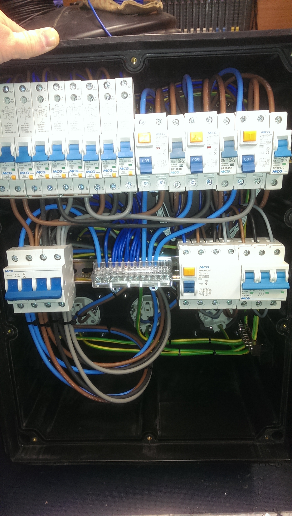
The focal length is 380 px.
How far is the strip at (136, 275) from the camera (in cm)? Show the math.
Edge pixels: (91, 274), (172, 272)
Actual size ≈ 10.6 cm
Apparent size = √((172 − 91)² + (274 − 272)²) = 81 px
Depth = focal length × actual size / apparent size = 380 × 10.6 / 81 = 49.7 cm
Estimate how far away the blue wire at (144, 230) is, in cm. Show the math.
Edge pixels: (145, 191), (143, 261)
Actual size ≈ 8.8 cm
Apparent size = √((145 − 143)² + (261 − 191)²) = 70 px
Depth = focal length × actual size / apparent size = 380 × 8.8 / 70 = 47.8 cm
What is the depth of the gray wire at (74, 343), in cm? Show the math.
Edge pixels: (63, 319), (150, 377)
Actual size ≈ 14.9 cm
Apparent size = √((150 − 63)² + (377 − 319)²) = 105 px
Depth = focal length × actual size / apparent size = 380 × 14.9 / 105 = 53.9 cm
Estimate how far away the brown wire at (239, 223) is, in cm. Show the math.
Edge pixels: (232, 204), (244, 243)
Actual size ≈ 5.1 cm
Apparent size = √((244 − 232)² + (243 − 204)²) = 41 px
Depth = focal length × actual size / apparent size = 380 × 5.1 / 41 = 47.3 cm
